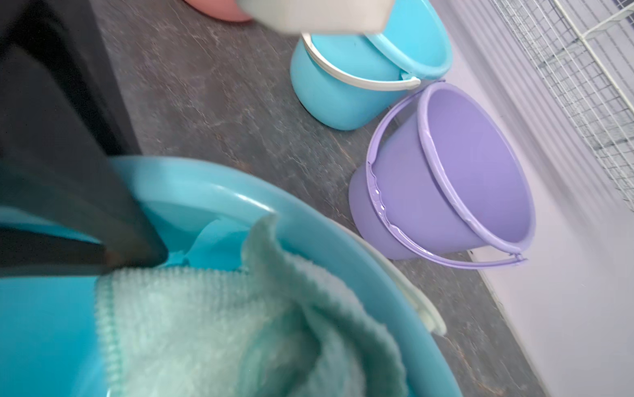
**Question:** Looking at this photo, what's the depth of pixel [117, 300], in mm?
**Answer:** 80 millimetres

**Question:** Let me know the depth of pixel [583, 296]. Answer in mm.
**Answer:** 481 millimetres

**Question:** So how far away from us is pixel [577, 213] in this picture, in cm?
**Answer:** 45.2 centimetres

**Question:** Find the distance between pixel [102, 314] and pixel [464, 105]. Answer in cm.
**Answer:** 42.4 centimetres

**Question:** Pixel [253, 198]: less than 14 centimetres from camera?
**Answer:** Yep

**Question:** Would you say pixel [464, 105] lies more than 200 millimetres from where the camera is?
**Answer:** Yep

